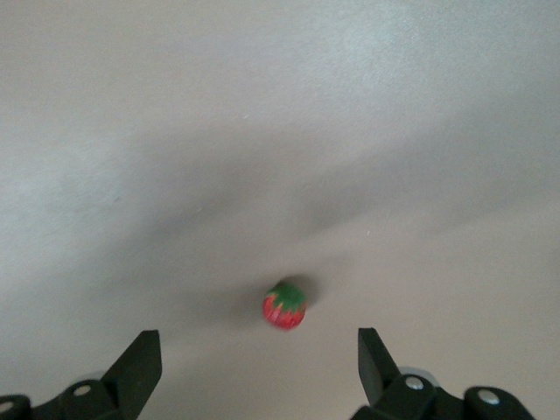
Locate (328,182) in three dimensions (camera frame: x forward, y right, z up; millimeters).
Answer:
(238, 33, 20)

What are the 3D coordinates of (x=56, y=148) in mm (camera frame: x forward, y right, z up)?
(228, -153, 43)

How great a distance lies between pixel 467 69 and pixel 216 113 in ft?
0.55

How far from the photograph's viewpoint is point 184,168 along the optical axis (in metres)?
0.23

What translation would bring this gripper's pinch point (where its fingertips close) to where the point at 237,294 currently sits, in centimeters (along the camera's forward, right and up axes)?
(10.0, -2.4, -0.5)

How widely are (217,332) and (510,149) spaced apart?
25.8 centimetres

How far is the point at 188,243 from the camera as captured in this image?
0.25 meters

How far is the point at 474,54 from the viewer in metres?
0.22

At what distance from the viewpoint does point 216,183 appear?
0.24m

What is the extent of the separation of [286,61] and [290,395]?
0.27m

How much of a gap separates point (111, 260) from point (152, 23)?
167 millimetres

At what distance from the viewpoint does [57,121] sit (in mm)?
223

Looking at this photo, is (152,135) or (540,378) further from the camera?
(540,378)

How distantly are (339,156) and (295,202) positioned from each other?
1.77 inches

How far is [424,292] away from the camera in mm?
266

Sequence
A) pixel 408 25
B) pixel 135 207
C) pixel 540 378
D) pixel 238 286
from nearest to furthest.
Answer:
pixel 408 25 → pixel 135 207 → pixel 238 286 → pixel 540 378

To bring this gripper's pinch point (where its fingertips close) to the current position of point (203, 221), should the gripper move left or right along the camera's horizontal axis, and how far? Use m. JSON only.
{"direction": "left", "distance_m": 0.046}

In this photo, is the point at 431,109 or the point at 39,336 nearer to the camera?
the point at 431,109

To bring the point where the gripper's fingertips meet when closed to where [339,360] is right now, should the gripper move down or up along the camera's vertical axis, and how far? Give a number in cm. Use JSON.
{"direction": "down", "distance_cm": 6.5}

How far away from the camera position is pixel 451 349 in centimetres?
28.2

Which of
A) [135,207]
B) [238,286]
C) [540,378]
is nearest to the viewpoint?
[135,207]

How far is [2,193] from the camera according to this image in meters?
0.24

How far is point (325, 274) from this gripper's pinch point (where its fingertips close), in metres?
0.11

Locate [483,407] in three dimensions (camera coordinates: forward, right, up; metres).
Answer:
(0.091, 0.055, -0.053)

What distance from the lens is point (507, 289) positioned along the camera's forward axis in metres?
0.27

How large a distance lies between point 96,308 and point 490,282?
0.31m

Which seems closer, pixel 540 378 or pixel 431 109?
pixel 431 109
